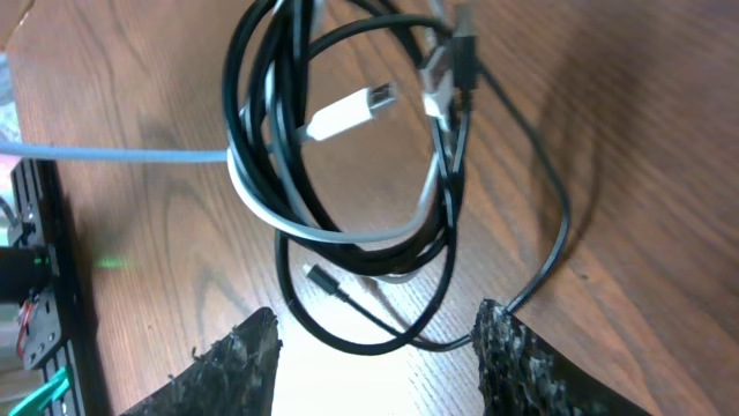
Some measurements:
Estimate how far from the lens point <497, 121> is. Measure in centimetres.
It's roughly 24.8 cm from the lens.
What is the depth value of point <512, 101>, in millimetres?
It's 247 mm away.
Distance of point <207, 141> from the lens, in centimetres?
I'd say 37.8 cm.
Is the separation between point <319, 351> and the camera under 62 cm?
yes
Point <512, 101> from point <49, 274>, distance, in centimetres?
It's about 49.5 cm.
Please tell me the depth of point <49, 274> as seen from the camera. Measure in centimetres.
I'd estimate 40.8 cm.
